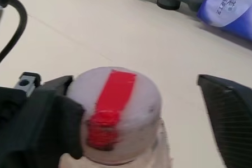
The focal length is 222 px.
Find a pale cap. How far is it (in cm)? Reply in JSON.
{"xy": [115, 112], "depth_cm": 8.3}
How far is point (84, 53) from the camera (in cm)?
40.4
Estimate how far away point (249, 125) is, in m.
0.067
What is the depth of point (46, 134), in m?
0.068
